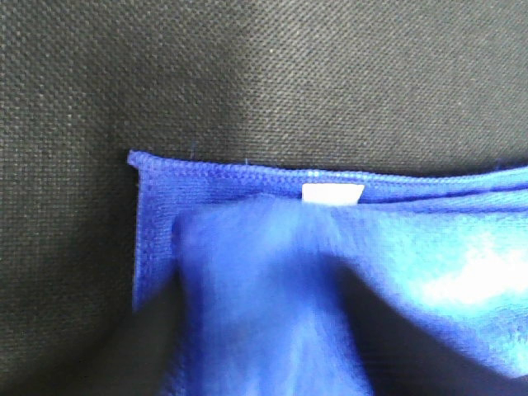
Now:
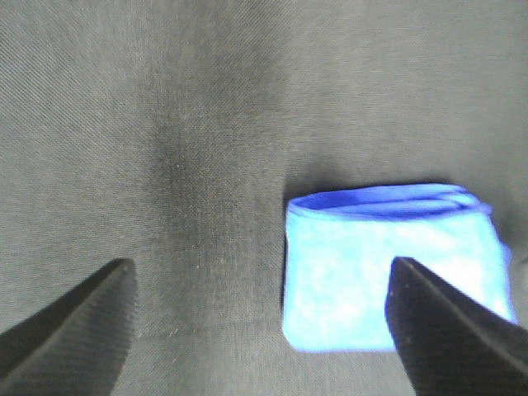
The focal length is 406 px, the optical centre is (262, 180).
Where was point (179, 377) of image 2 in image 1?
out of view
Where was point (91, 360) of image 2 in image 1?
on the gripper
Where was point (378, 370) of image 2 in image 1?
out of view
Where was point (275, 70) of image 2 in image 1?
out of view
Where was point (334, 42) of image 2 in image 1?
out of view
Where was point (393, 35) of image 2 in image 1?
out of view
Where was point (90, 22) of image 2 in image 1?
out of view
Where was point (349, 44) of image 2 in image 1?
out of view
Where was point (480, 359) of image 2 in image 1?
on the gripper
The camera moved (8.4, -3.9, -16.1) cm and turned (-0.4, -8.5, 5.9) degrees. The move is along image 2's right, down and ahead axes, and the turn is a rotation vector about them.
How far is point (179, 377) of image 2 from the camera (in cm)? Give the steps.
Match in image 1: out of view, so can't triangulate
Depth by eye ~ 31.6 cm
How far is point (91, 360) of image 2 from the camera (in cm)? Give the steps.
Match in image 1: it moves with the camera, so can't triangulate
Depth by eye ~ 9.0 cm
